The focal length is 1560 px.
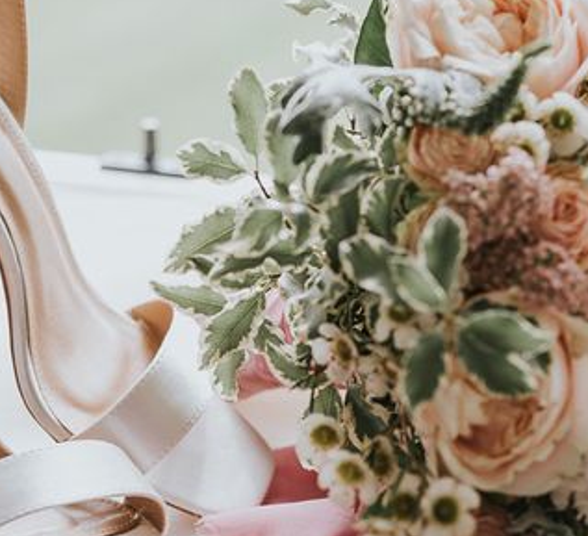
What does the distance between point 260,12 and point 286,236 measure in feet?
5.29

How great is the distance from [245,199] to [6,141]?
304 mm

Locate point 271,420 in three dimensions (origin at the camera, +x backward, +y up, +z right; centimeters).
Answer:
(-109, -11, -2)

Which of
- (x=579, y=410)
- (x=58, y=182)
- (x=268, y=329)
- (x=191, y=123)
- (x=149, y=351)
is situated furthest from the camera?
(x=191, y=123)

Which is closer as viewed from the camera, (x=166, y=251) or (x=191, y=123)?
(x=166, y=251)

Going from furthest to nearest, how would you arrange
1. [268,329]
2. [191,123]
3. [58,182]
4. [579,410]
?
[191,123], [58,182], [268,329], [579,410]

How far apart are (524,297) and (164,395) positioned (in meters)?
0.34

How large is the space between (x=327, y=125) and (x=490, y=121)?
8cm

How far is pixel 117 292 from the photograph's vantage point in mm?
1216

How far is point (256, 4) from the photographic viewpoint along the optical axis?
2.39 metres

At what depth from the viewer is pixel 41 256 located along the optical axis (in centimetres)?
111

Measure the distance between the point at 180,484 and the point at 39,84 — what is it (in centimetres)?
154

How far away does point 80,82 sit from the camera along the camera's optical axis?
241cm

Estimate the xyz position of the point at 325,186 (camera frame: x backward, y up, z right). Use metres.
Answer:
(-0.78, 0.04, 0.02)

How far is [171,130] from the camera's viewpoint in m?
2.47

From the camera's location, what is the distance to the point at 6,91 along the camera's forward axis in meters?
1.13

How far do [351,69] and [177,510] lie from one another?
356 millimetres

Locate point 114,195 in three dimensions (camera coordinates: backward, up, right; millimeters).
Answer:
(-1405, 65, -160)

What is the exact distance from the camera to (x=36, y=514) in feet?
3.18

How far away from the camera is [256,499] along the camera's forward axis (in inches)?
39.5

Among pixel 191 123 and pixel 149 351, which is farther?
pixel 191 123

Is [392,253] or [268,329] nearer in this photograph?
[392,253]

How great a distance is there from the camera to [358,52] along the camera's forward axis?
0.85 m
